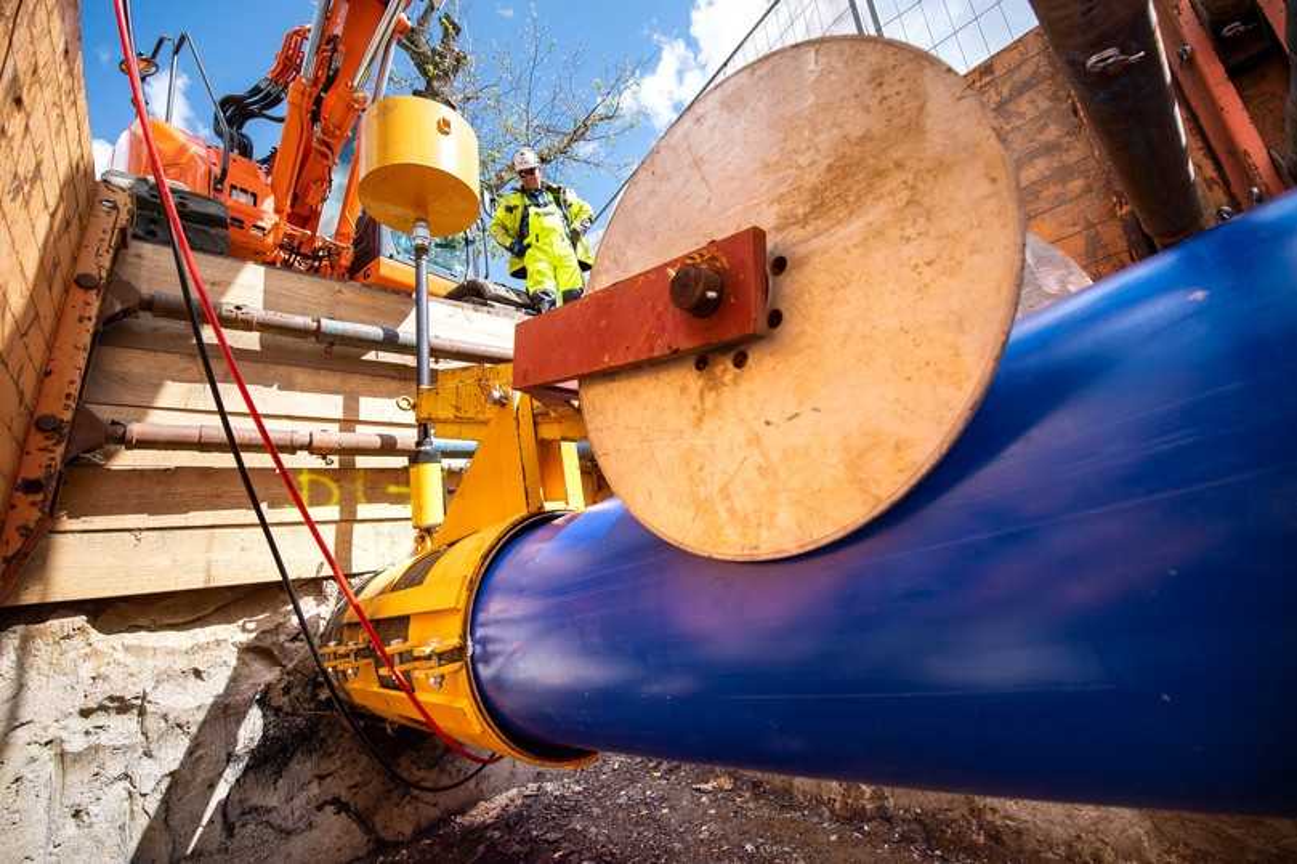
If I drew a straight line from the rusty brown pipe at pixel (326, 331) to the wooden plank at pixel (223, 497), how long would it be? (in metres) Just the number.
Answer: 0.75
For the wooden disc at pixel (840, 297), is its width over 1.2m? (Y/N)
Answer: N
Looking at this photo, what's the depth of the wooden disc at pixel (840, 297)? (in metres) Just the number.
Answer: 1.06
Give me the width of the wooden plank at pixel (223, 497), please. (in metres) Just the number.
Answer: 0.20
